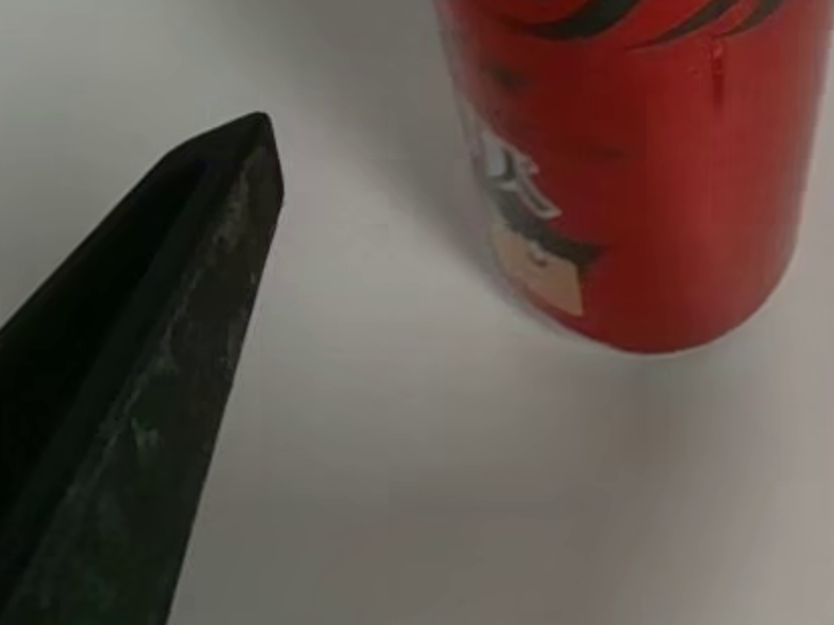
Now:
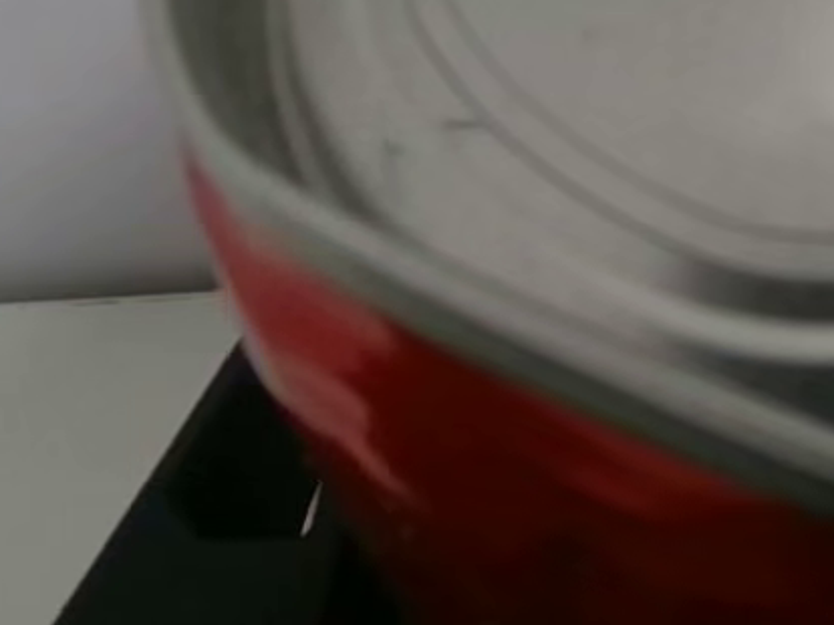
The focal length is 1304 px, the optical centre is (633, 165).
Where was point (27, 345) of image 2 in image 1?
out of view
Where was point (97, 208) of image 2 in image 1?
out of view
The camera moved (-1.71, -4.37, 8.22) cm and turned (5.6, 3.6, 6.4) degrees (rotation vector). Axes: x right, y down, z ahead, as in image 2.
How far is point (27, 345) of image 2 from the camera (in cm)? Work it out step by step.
Same point in image 1: out of view, so can't triangulate
Estimated depth ≈ 21.1 cm
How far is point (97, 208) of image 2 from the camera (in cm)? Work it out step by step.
Same point in image 1: out of view, so can't triangulate
Estimated depth ≈ 19.9 cm
